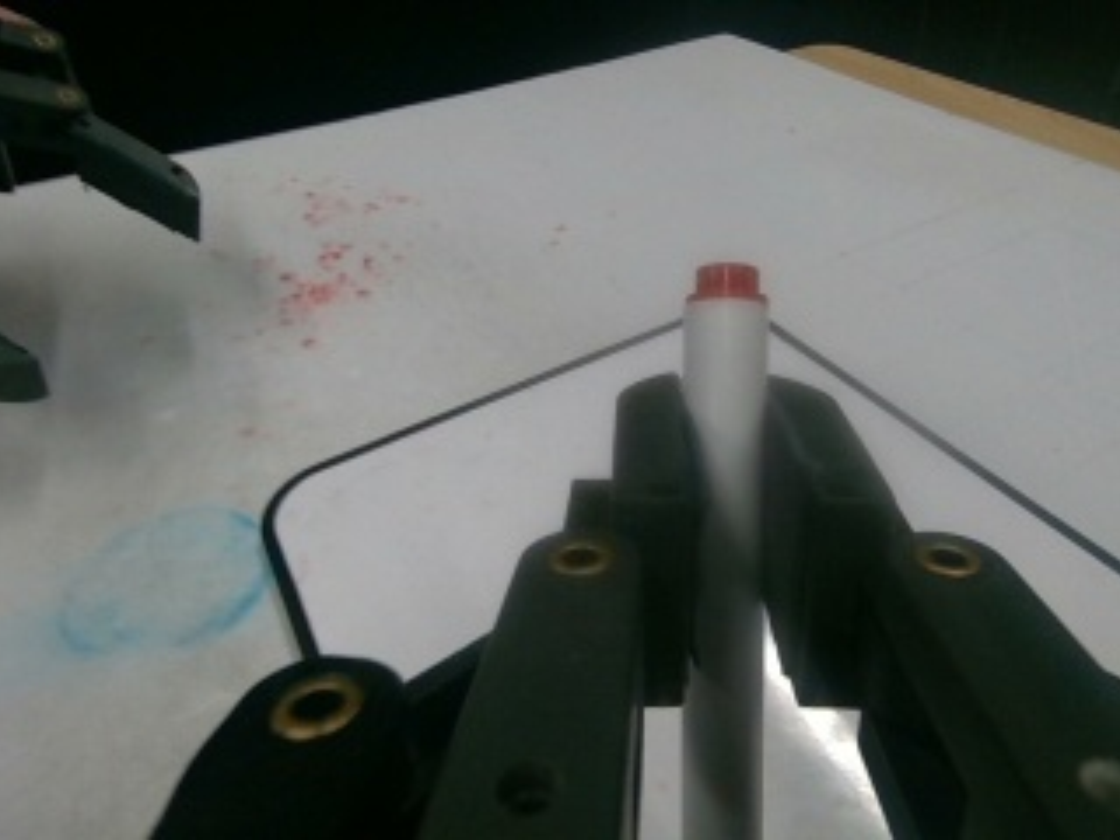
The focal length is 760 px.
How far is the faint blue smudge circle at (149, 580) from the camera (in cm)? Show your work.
Physical size ~ 4.7 cm
Edges: (67, 588), (263, 570)
Apparent size = sqrt((263 - 67)**2 + (588 - 570)**2) = 197 px
Distance = focal length * physical size / apparent size = 760 * 4.7 / 197 = 18.1 cm
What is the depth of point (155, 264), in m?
0.30
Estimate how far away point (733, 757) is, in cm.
9.4
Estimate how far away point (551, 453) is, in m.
0.21
